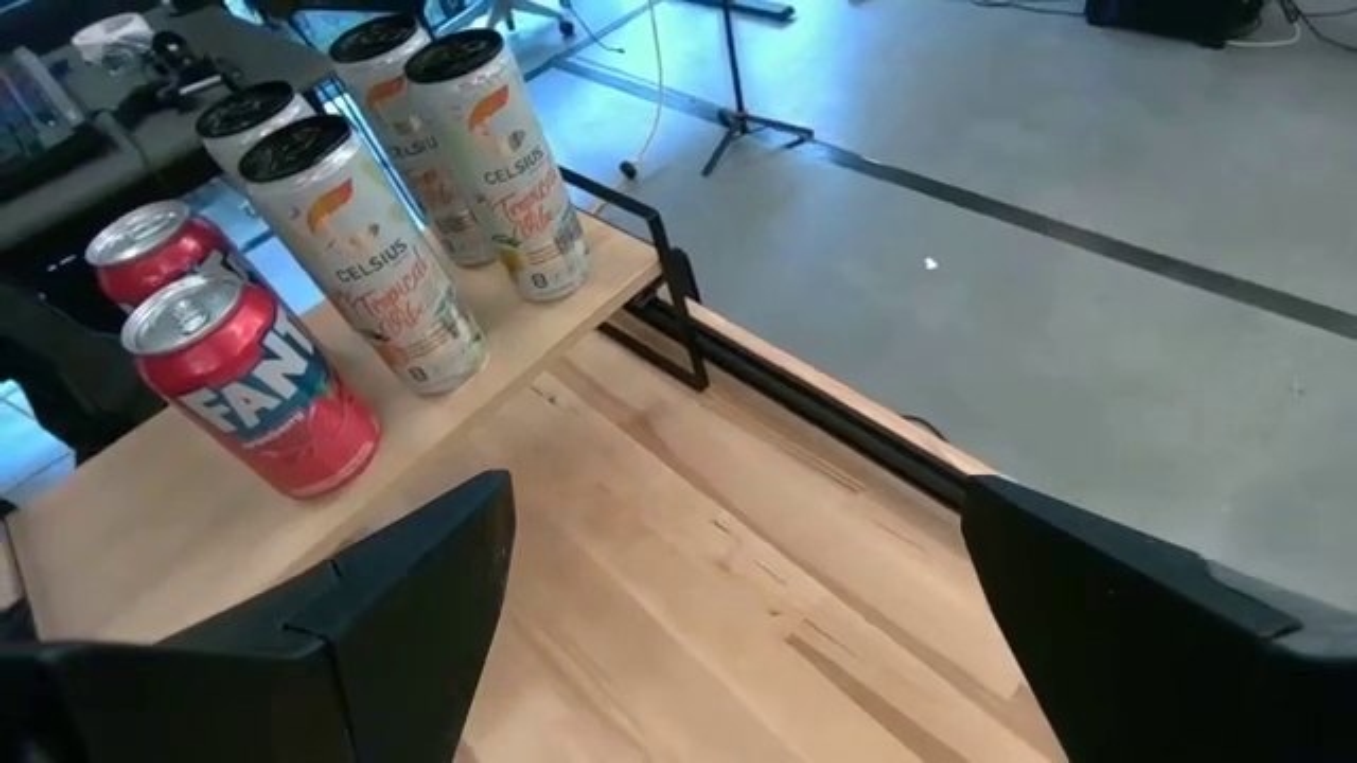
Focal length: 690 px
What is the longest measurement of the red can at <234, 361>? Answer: 13 centimeters
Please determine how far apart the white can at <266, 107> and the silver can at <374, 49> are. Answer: 7 centimeters
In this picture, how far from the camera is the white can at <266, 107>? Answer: 35 centimeters
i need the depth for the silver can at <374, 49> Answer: 38 centimeters
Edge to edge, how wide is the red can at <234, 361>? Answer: 6 centimeters
